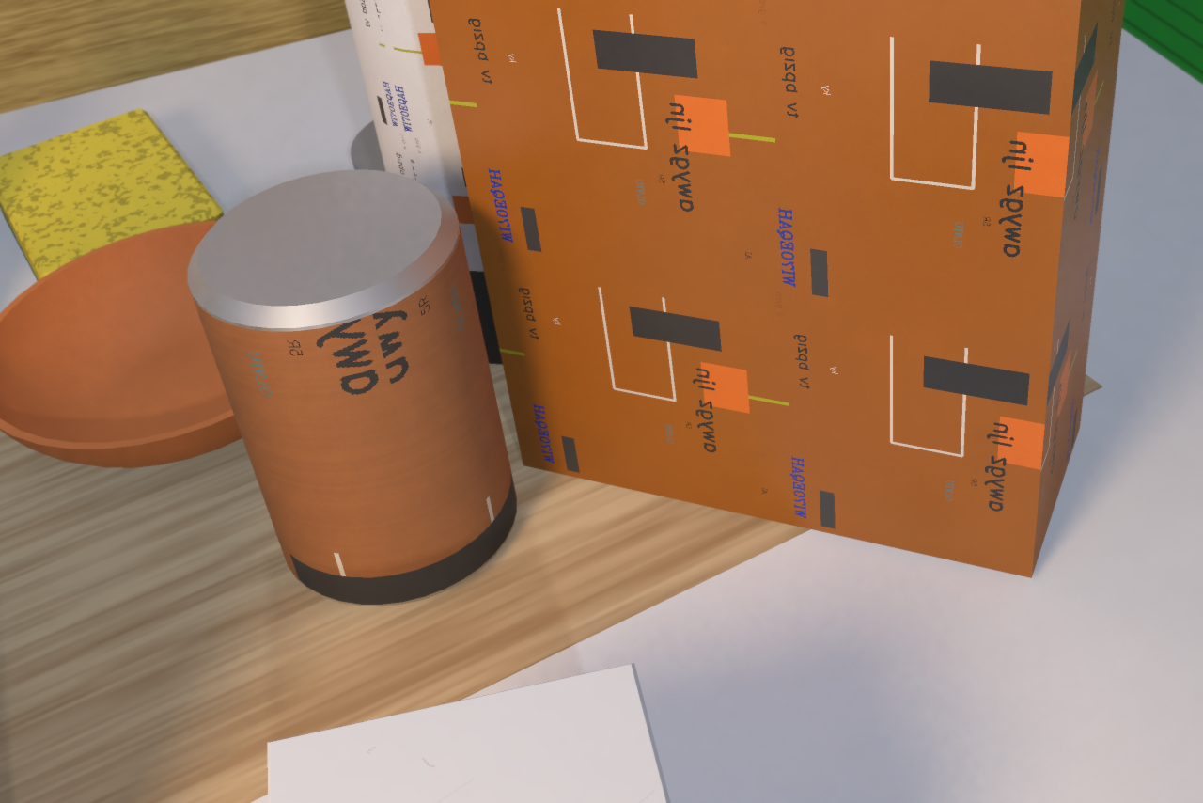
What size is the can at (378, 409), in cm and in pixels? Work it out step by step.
Real size ~ 12.6 cm
Opposite edges: (297, 178), (443, 591)
Size in pixels = sqrt((443 - 297)**2 + (591 - 178)**2) = 438 px
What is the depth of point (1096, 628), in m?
0.410
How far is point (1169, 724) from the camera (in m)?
0.384
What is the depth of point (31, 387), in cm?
53.1
